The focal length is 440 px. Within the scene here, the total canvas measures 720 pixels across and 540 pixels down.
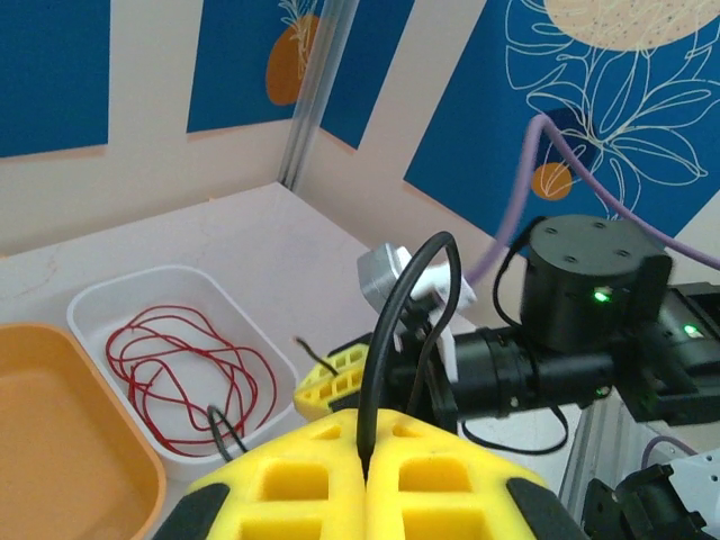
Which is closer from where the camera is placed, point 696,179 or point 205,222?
point 696,179

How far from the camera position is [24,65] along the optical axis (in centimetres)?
45.2

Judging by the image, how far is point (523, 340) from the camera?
27.8cm

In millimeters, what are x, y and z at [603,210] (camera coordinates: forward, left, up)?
(672, -372, 89)

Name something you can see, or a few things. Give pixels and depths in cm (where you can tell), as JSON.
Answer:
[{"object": "white tray", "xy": [91, 309], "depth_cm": 48.1}, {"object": "black cable", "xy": [388, 326]}]

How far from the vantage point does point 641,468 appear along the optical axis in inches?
25.60

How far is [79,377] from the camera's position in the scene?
0.423 metres

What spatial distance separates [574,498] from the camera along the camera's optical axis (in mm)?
567

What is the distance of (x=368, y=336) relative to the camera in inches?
12.08

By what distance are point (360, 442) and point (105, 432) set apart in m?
0.435

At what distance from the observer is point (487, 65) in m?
0.692

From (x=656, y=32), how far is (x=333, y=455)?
0.720 m

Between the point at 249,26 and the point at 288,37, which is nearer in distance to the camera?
the point at 249,26

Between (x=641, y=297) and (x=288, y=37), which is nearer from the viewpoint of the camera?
(x=641, y=297)

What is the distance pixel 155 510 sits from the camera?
0.337m

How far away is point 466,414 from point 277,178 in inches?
30.34

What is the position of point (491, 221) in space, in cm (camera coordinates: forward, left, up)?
(77.0, -22.7, 8.4)

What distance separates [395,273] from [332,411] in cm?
9.5
